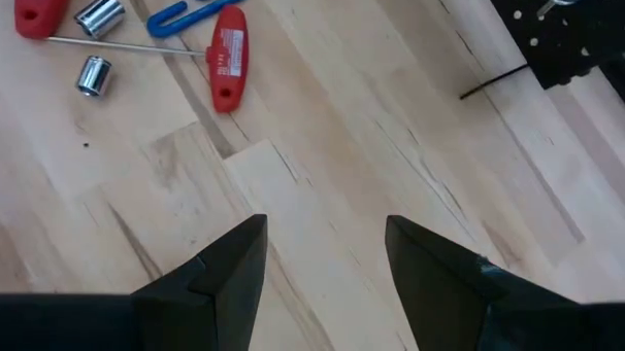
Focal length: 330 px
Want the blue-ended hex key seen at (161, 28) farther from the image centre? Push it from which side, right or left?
right
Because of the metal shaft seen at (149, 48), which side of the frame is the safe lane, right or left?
right
